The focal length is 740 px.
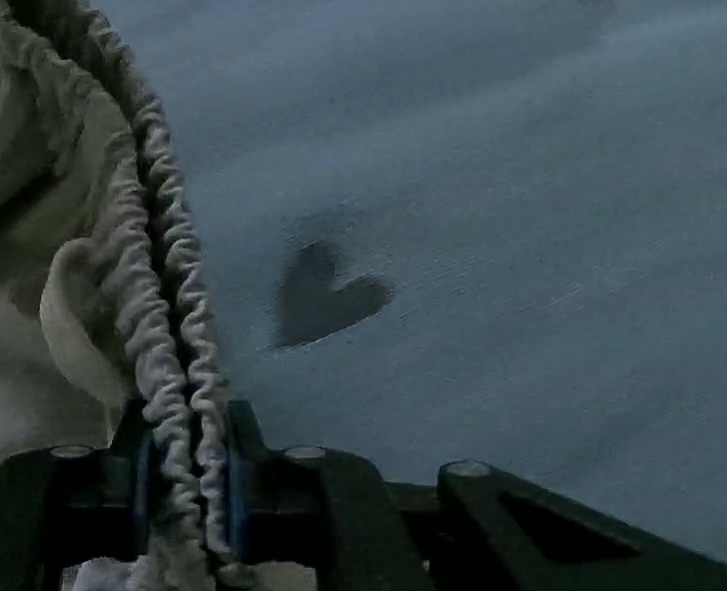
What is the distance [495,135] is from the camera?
0.253m

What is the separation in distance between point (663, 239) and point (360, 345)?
0.362 feet

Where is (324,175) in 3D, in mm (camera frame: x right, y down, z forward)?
(-13, -41, 254)

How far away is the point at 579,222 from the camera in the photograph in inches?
9.56

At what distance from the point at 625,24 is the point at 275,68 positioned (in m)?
0.139

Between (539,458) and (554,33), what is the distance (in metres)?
0.153

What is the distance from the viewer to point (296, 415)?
232 millimetres

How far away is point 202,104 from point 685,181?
18.0 cm

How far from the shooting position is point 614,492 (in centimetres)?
22.0

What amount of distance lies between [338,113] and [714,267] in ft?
0.475

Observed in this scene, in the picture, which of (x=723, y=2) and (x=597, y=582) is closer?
(x=597, y=582)

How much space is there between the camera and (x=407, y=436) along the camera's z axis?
0.228 m

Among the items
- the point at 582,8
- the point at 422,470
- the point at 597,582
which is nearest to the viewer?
the point at 597,582

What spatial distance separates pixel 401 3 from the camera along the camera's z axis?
27.2cm

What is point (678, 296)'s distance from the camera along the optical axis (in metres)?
0.233

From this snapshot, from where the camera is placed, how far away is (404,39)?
0.875ft

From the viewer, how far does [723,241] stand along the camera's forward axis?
237 mm

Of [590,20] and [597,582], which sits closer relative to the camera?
[597,582]

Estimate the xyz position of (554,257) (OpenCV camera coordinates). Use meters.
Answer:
(0.064, -0.012, 0.240)

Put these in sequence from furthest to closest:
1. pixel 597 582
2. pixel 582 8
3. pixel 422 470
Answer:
pixel 582 8, pixel 422 470, pixel 597 582

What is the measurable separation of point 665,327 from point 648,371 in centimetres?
1.6

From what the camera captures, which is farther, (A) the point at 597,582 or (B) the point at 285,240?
(B) the point at 285,240

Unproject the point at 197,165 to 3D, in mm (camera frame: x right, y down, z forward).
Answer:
(-59, -47, 258)
